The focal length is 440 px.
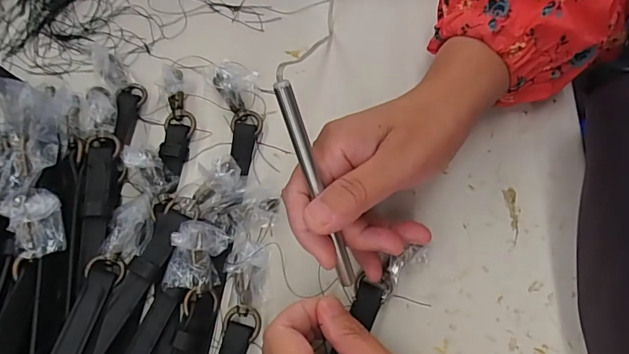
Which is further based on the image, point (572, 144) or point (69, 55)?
point (69, 55)

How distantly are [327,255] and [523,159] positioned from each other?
0.17 m

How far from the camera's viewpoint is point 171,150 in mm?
312

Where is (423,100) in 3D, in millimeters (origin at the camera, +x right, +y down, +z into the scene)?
(63, -44, 256)

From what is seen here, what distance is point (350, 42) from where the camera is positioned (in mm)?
356

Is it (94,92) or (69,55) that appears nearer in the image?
(94,92)

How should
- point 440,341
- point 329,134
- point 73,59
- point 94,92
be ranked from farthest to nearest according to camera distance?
1. point 73,59
2. point 94,92
3. point 440,341
4. point 329,134

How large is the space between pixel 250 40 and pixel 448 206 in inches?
8.02

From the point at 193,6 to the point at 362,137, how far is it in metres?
0.22

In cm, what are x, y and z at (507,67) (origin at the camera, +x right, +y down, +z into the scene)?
(11.8, -6.7, 26.9)

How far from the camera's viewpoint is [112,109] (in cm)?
30.8

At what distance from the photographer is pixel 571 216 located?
288 mm

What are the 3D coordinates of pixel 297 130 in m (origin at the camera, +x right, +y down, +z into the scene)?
(-0.009, -0.023, 0.222)

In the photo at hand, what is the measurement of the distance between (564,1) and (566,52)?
0.100ft

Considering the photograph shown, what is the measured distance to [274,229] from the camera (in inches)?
11.70

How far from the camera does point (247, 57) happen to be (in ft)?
1.16

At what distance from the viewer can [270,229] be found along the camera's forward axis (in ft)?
0.98

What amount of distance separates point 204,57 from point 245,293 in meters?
0.19

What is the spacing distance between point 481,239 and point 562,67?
0.12 m

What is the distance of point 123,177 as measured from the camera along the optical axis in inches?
12.31

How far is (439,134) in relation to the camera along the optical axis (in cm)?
23.9

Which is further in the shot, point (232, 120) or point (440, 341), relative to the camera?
point (232, 120)

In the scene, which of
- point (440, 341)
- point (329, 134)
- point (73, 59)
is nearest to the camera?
point (329, 134)
